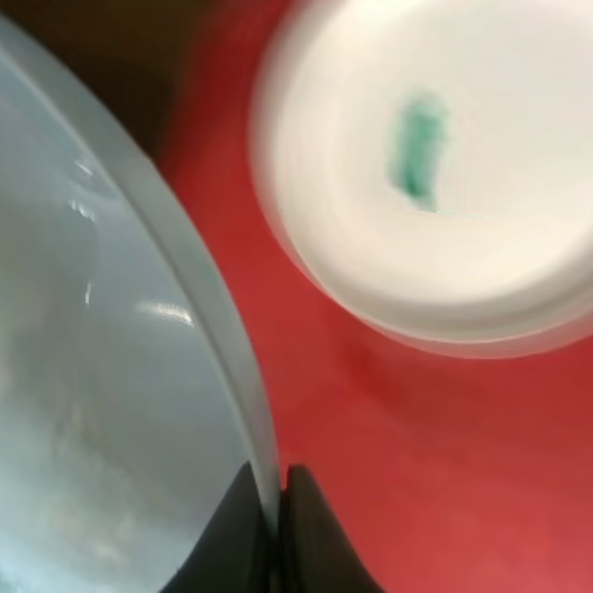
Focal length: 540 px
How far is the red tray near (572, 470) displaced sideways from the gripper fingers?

Centering the tool tip on the red tray near (572, 470) calls for a sideways translation of 13.7 centimeters to the right.

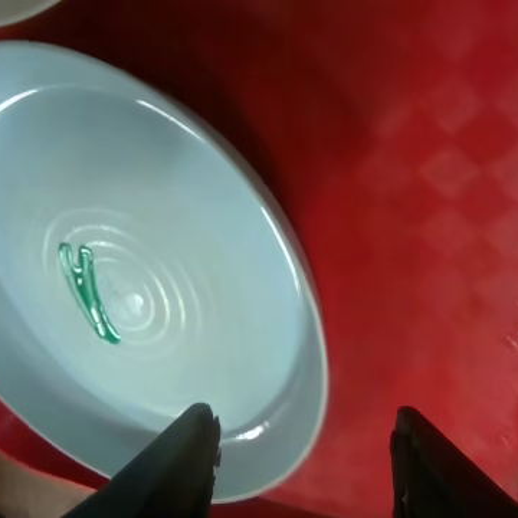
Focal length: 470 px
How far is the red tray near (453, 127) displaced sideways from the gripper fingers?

Centering the tool tip on the red tray near (453, 127) calls for a sideways translation of 4.0 centimeters to the right.

